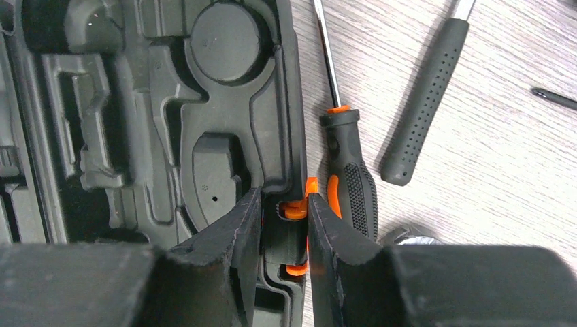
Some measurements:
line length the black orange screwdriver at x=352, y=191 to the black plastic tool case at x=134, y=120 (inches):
5.3
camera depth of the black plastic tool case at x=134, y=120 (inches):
6.6
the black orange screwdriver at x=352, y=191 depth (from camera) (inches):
7.2
